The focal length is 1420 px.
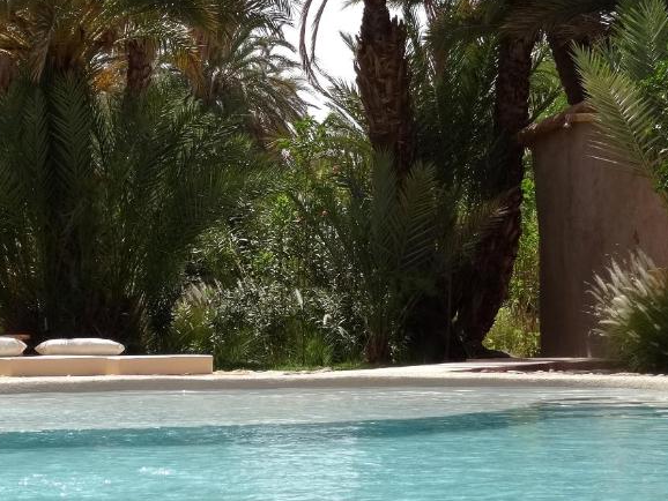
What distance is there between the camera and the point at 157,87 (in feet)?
54.7

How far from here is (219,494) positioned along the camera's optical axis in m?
5.81

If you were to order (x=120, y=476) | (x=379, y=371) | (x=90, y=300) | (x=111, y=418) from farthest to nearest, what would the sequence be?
(x=90, y=300), (x=379, y=371), (x=111, y=418), (x=120, y=476)

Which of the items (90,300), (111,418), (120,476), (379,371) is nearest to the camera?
(120,476)

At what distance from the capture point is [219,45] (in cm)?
1697

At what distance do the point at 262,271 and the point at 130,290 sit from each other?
5.53 feet

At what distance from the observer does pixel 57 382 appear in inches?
439

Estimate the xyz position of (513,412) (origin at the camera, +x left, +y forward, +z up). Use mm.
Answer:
(-1190, 9445, -1075)

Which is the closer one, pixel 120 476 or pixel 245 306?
pixel 120 476

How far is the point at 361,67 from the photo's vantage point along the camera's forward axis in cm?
1654

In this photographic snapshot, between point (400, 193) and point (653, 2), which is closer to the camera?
point (653, 2)

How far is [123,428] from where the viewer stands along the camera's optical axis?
8418 millimetres

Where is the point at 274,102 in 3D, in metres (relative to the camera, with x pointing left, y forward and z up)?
(1.59, 37.80, 3.97)

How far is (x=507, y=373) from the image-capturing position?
1194cm

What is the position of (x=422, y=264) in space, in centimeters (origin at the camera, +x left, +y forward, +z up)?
(-97, 1566, -16)

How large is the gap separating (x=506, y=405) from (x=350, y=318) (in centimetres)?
597

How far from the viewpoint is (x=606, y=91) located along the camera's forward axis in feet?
41.4

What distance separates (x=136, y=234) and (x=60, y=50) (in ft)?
7.33

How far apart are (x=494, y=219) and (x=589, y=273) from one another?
4.05ft

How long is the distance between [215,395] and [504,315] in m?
11.5

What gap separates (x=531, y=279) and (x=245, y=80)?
1557 centimetres

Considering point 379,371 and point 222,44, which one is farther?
point 222,44

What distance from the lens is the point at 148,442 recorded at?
7753 mm
